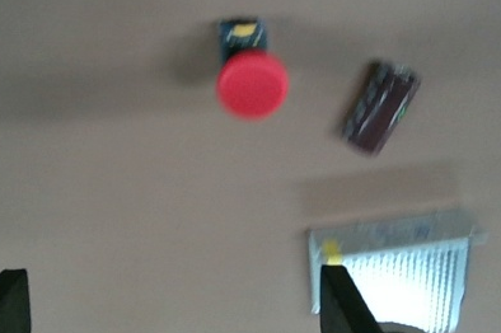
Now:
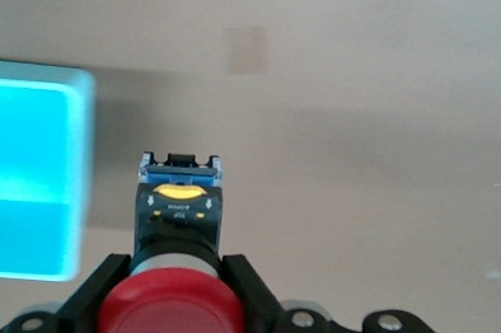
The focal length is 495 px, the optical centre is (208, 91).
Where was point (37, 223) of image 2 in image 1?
out of view
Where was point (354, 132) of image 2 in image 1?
out of view
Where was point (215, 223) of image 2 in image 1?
moved
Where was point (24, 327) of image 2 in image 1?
on the gripper
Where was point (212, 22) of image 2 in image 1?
out of view
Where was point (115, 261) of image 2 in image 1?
on the gripper
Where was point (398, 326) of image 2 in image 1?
on the gripper
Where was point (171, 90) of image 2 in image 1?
out of view
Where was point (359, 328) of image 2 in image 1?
on the gripper
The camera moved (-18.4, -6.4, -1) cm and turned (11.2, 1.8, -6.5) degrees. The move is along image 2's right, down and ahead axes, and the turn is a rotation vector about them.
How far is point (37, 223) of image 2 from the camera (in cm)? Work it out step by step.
In image 1: out of view, so can't triangulate
Depth ≈ 30.6 cm
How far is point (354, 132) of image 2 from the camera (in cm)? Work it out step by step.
In image 1: out of view, so can't triangulate
Depth ≈ 32.4 cm
